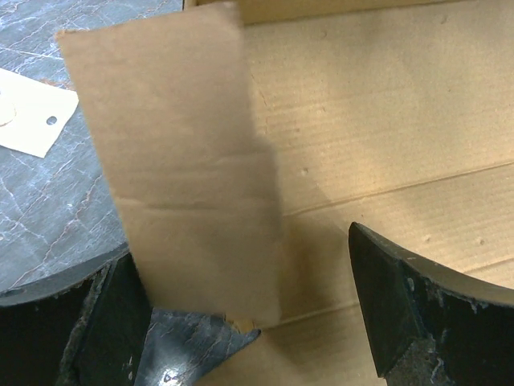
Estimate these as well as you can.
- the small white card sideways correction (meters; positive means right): -0.126
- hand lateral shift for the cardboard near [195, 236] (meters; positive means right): -0.017
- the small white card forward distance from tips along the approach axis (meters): 0.071
